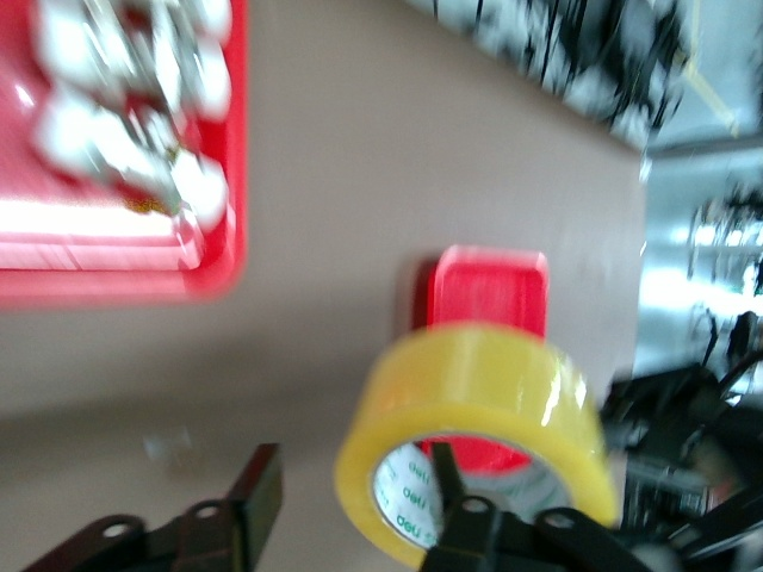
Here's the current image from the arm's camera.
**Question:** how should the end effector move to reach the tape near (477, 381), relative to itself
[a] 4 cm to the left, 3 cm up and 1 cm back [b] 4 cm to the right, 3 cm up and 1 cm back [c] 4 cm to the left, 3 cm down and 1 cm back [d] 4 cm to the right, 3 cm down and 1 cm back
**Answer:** b

